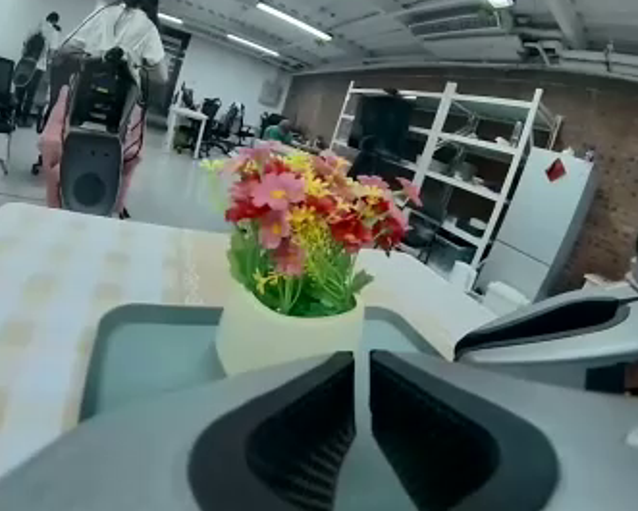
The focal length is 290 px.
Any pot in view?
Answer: yes
